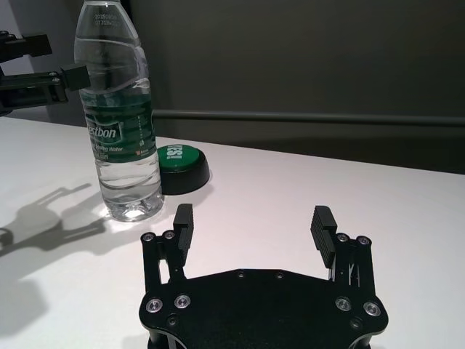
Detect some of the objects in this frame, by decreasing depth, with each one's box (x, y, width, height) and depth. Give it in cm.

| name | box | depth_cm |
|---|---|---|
| green push button | [158, 145, 42, 26] | 35.5 |
| clear plastic water bottle | [75, 0, 88, 221] | 24.8 |

